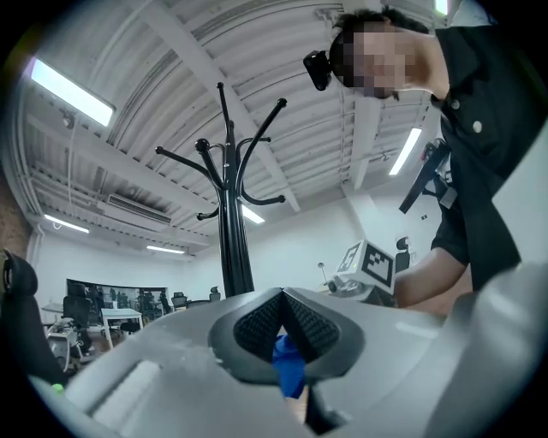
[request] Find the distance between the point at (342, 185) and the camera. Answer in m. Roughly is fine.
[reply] 3.2 meters
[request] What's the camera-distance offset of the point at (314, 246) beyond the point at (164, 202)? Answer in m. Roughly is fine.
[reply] 1.0 meters
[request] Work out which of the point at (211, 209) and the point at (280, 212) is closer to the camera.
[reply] the point at (211, 209)
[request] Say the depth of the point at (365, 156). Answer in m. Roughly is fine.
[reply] 1.9 meters
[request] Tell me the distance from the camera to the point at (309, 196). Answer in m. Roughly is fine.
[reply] 3.6 meters
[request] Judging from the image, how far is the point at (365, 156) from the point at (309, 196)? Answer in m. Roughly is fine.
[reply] 1.8 meters
